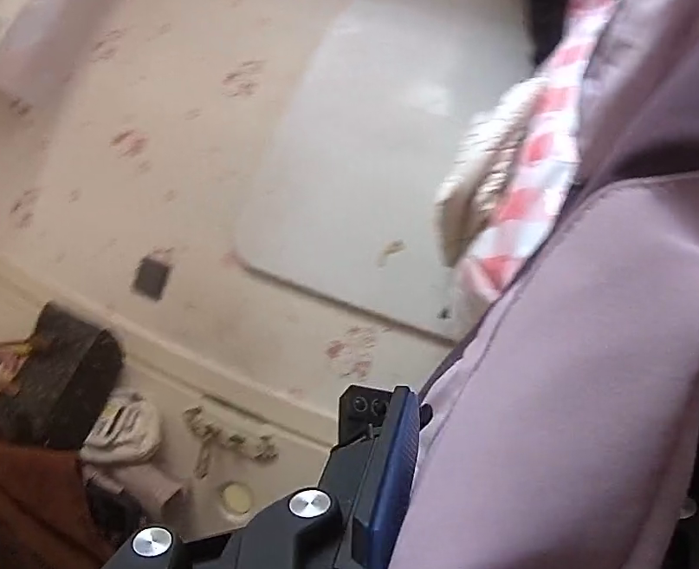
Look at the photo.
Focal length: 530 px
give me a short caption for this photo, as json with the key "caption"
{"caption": "a gripper beside someone in mauve clothing, near a pale floral surface with a white panel"}

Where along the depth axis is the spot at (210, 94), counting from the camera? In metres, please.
1.33

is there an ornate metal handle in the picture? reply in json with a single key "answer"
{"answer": "yes"}

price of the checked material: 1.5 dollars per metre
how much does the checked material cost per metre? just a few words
1.5 dollars per metre

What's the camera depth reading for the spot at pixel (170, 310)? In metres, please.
1.25

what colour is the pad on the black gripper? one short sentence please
the pad is dark blue.

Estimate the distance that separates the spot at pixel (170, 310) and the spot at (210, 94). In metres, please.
0.56

